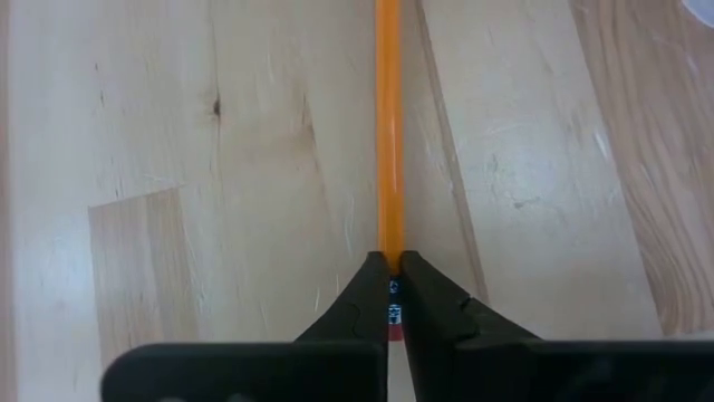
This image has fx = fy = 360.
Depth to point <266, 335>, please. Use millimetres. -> 99 millimetres.
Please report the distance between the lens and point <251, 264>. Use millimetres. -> 100 millimetres.
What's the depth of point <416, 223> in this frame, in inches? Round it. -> 4 inches.
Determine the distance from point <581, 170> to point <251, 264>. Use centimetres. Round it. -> 9 centimetres.
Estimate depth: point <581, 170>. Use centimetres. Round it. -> 9 centimetres.
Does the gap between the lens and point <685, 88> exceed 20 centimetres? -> No.
